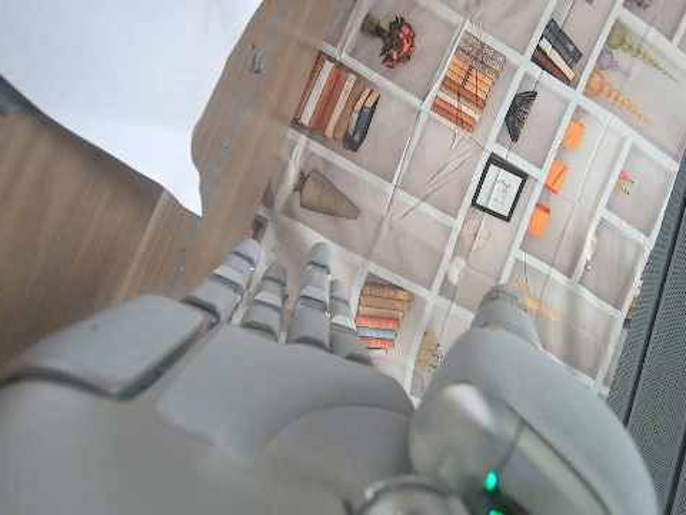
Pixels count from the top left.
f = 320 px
Input: Give a pixel on any paper, and its distance along the optical axis in inches.
Output: x=103, y=79, 5.8 inches
Input: Give me the range from the camera to the spot at pixel x=472, y=25. Report lengths in inches. Number only.
Output: 26.4
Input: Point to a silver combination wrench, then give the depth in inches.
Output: Silver combination wrench not found.
